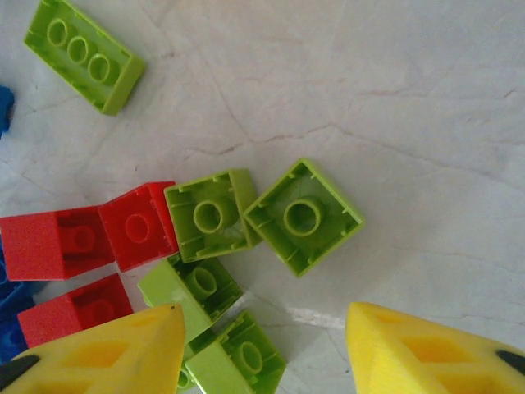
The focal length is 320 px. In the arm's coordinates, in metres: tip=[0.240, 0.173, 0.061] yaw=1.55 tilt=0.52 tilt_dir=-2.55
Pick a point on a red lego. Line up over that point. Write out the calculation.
Red lego: at (99, 303)
Where the gripper would land: (299, 273)
Offset right in the image ≈ -0.097 m
Offset up in the image ≈ -0.019 m
Image right, in the arm's axes = (cos(yaw), sin(yaw)) = (cos(1.55), sin(1.55)) = (0.021, 1.000)
Image up, in the arm's axes = (-sin(yaw), cos(yaw)) = (-1.000, 0.021)
Move = offset right * image right + offset up * image up = -0.097 * (0.021, 1.000) + (-0.019) * (-1.000, 0.021) = (0.017, -0.097) m
Target = tip + move = (0.240, 0.173) + (0.017, -0.097) = (0.257, 0.076) m
Length of the move = sqrt(0.017^2 + (-0.097)^2) = 0.098 m
Lined up before the move (within 0.02 m)? 0.098 >= 0.02, so no
